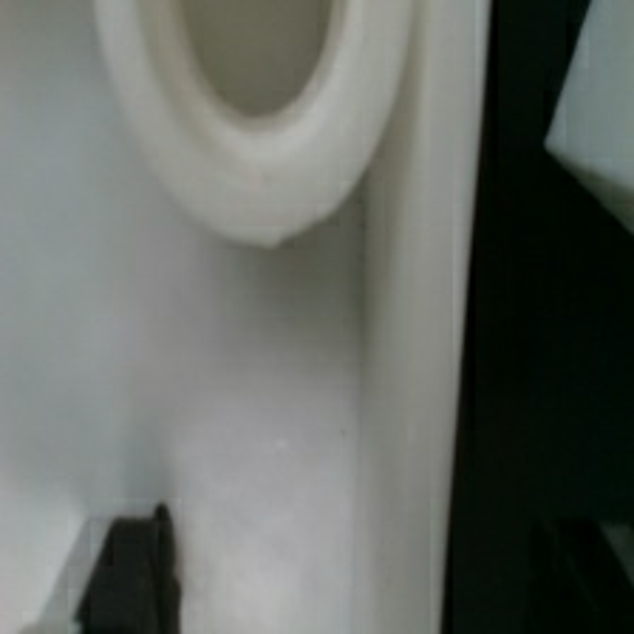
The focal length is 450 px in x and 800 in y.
**So how far is the point seen at (553, 312) from point (108, 270)?**
8.8 cm.

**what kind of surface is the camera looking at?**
A smooth whitish surface with a raised edge along its right side, next to a very dark area.

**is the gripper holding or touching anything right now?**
It doesn't look like anything is held, as there's nothing between the dark tips at the bottom corners except the pale surface, its edge and the dark area.

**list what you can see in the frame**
A rounded off-white loop or rim at the top, a whitish surface with a raised edge, a pale angular object at the upper right, and dark shapes at the bottom left and bottom right.

**Quick one: the point seen at (553, 312) or point (227, 66), which is farther out from the camera?**
The point seen at (553, 312).

